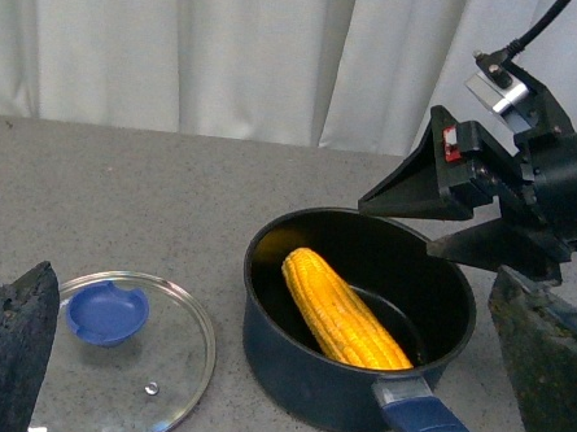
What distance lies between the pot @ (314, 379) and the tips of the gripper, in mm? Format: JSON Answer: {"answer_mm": 265}
